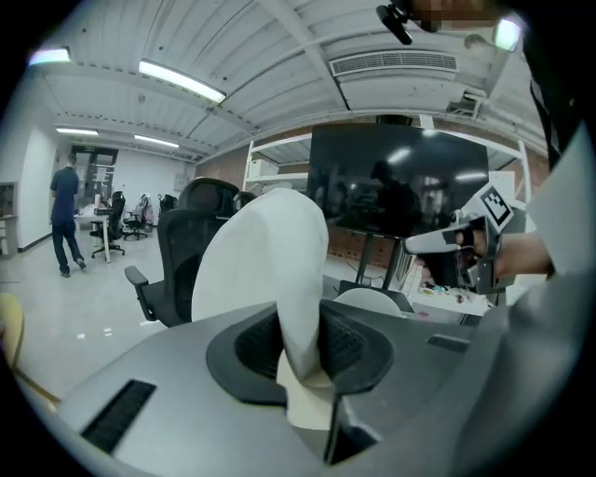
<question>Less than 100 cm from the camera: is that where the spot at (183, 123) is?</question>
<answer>No</answer>
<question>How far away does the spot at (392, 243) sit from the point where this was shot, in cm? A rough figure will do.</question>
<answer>The estimated depth of the spot at (392, 243) from the camera is 141 cm.</answer>
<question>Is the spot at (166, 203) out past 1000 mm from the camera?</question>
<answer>Yes</answer>
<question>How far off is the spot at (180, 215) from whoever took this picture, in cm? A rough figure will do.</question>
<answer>The spot at (180, 215) appears at a camera distance of 42 cm.</answer>
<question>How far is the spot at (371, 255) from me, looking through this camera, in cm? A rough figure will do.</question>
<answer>The estimated depth of the spot at (371, 255) from the camera is 153 cm.</answer>
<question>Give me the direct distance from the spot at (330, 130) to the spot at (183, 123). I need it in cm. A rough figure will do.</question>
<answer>A straight line from the spot at (330, 130) to the spot at (183, 123) would be 348 cm long.</answer>
